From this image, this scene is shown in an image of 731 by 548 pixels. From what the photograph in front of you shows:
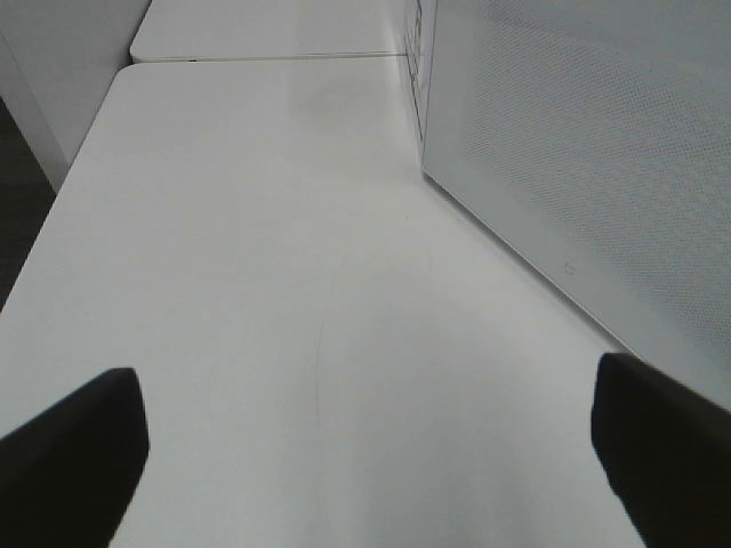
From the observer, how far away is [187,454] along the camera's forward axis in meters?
0.36

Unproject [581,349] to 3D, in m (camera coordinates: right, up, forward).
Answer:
(0.160, -0.074, 0.417)

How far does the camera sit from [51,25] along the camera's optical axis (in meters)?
0.54

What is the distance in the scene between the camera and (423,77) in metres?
0.54

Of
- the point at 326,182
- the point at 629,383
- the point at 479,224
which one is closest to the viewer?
the point at 629,383

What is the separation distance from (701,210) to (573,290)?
0.14 meters

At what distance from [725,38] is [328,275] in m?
0.31

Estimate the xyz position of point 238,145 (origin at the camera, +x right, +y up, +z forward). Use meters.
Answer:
(-0.130, 0.108, 0.587)

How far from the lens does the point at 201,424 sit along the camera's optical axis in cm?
37.9

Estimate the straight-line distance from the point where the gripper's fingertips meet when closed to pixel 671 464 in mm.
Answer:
58

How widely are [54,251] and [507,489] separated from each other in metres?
0.41

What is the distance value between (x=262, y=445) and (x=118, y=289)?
18.6 cm

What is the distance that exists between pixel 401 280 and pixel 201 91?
1.175 ft

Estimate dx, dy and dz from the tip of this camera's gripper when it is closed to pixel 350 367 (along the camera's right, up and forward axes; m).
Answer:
(-0.010, -0.054, 0.287)

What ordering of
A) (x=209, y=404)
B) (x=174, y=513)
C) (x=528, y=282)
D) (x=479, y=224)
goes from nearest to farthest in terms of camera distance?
(x=174, y=513), (x=209, y=404), (x=528, y=282), (x=479, y=224)

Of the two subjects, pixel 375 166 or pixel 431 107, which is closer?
pixel 431 107

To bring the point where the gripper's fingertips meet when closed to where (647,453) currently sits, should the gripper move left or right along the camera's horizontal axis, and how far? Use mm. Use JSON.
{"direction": "right", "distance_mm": 51}

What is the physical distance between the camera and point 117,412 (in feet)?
0.35

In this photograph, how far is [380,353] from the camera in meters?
0.42

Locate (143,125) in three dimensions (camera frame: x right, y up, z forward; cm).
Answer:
(-23.8, 13.4, 61.4)

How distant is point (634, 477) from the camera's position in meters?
0.11

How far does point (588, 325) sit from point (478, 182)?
0.14 m

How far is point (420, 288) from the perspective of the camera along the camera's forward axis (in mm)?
457

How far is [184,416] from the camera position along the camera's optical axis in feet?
1.26

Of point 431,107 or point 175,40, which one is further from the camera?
point 175,40

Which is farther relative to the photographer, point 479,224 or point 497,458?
point 479,224

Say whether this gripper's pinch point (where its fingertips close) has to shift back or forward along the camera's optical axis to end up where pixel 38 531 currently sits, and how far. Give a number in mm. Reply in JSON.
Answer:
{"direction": "back", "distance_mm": 37}
